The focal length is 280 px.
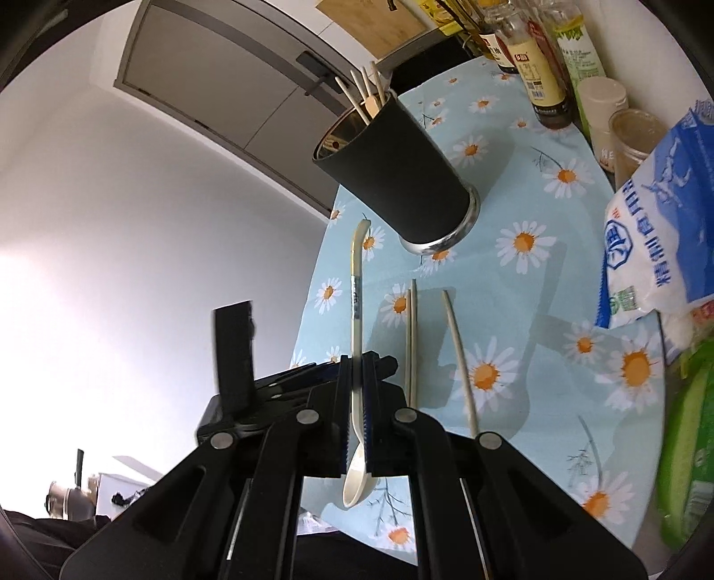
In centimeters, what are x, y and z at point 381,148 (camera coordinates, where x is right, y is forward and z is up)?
(2.3, 21.0, 12.6)

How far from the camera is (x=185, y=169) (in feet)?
4.12

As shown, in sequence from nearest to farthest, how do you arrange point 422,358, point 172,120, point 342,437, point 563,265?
point 342,437 → point 563,265 → point 422,358 → point 172,120

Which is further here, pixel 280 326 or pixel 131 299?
pixel 280 326

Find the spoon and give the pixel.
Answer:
(357, 312)

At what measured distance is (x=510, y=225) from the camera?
247 mm

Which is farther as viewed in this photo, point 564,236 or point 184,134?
point 184,134

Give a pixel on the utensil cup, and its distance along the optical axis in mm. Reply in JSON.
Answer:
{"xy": [397, 173], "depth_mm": 231}

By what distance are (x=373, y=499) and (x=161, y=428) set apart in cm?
133.4

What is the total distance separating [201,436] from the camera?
155 millimetres

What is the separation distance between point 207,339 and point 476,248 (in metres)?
1.40

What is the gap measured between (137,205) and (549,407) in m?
1.68

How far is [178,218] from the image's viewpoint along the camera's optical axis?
4.039 feet

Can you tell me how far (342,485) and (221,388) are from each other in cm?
19.3

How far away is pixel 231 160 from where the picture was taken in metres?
1.48

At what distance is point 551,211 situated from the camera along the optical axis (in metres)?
0.21

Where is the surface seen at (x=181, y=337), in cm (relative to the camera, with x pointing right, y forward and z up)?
(-88.1, 118.7, -21.0)

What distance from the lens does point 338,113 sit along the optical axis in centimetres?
114.3

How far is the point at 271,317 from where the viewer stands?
5.254 feet
